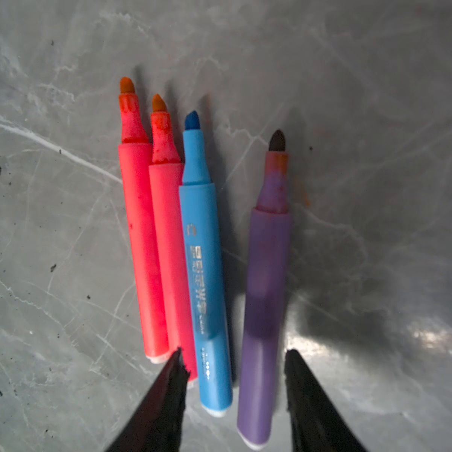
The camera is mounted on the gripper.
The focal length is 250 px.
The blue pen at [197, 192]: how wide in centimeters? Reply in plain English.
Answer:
In reality, the blue pen at [197, 192] is 1.4cm wide.
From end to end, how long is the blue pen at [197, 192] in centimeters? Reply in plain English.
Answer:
The longest side of the blue pen at [197, 192] is approximately 12.2cm.
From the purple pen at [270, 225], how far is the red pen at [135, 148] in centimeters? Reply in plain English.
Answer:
The distance of the purple pen at [270, 225] from the red pen at [135, 148] is about 6.4cm.
